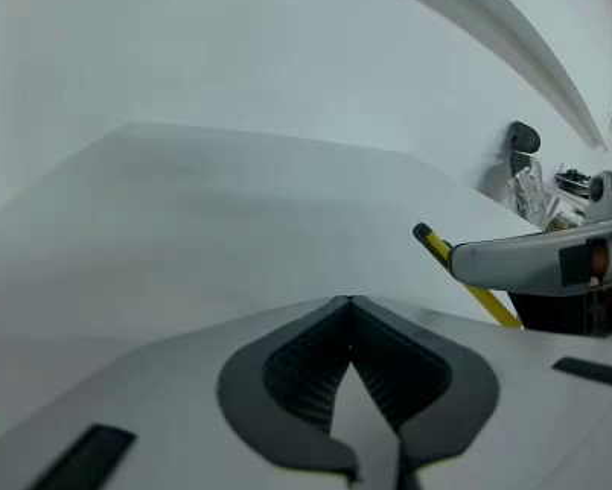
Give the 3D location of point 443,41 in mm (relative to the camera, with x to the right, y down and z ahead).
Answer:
(501, -742, 536)

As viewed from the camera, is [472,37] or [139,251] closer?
[139,251]

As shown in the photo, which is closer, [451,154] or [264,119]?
[264,119]

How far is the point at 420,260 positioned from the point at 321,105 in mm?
592

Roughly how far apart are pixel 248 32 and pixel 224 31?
0.068 meters

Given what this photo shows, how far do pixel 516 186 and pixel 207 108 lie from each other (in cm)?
135.5

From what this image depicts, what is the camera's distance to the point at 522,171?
834 mm

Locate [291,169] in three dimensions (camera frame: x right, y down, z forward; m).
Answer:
(-0.032, -0.151, 0.451)

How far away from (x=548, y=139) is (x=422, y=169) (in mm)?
1526

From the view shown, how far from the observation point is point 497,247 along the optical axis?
0.321 ft

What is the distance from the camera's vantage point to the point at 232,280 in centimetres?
21.5

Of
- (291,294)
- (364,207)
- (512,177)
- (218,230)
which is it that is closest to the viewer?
(291,294)

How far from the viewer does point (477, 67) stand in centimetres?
61.7

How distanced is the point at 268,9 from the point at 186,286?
69.8cm

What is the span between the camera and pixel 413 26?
49.4cm

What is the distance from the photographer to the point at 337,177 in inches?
18.15

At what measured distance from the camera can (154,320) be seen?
169 millimetres

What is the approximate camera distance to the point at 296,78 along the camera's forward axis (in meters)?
0.564

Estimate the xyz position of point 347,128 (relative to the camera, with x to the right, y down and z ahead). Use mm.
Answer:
(135, -392, 698)

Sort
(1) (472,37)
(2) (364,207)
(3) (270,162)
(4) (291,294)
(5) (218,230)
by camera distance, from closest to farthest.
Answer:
(4) (291,294) < (5) (218,230) < (2) (364,207) < (3) (270,162) < (1) (472,37)

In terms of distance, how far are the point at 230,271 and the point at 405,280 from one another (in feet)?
0.592

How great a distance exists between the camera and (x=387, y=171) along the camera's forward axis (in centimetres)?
55.7

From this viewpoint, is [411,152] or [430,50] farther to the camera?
[411,152]
